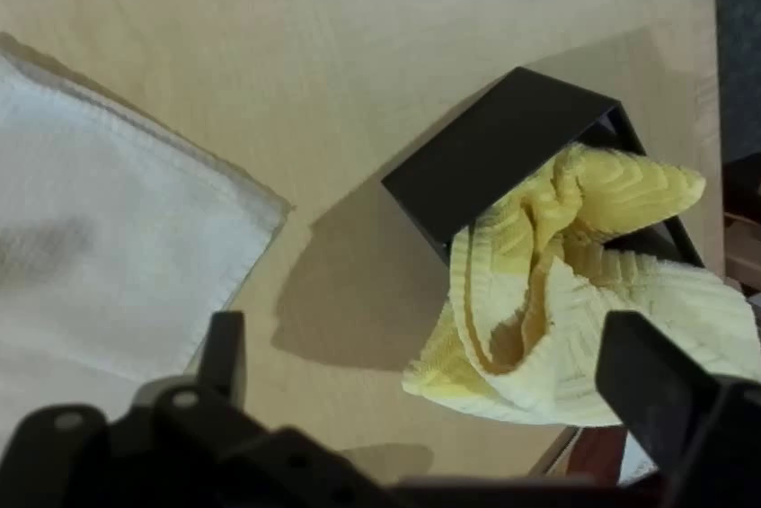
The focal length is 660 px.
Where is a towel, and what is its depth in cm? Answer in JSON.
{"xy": [21, 298], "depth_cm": 44.2}
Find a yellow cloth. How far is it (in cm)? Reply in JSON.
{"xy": [585, 334], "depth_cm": 36.5}
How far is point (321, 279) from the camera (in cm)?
48.7
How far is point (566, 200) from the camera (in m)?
0.370
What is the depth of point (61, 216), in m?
0.423
